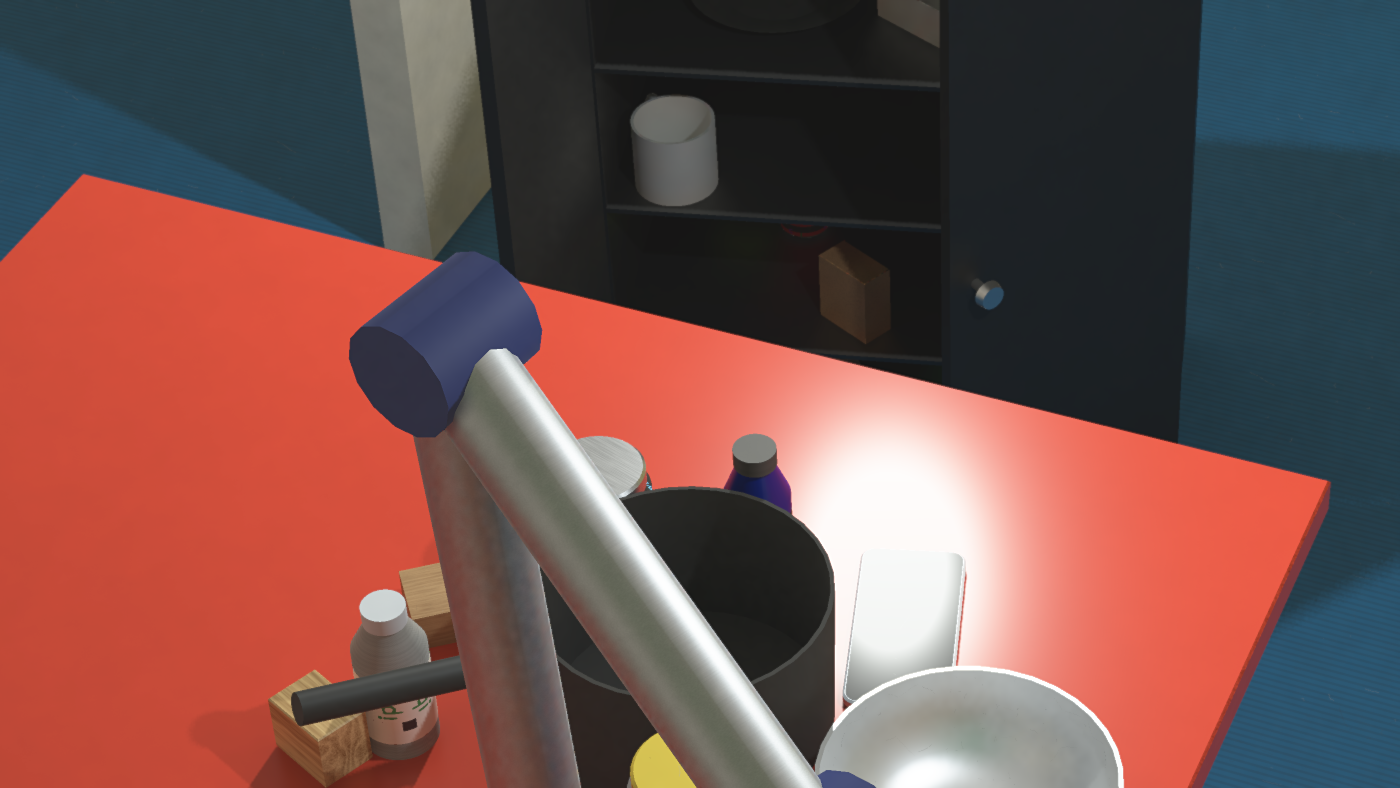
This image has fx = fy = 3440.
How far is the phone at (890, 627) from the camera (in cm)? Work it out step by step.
Physical size ≈ 7.3 cm
Edge pixels: (852, 624), (958, 635)
Size in pixels = √((958 - 852)² + (635 - 624)²) = 107 px
Distance from the camera = focal length · physical size / size in pixels = 3440 · 7.3 / 107 = 234.7 cm
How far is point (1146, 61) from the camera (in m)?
3.17
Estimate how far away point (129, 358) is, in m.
2.62
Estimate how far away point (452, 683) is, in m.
2.17
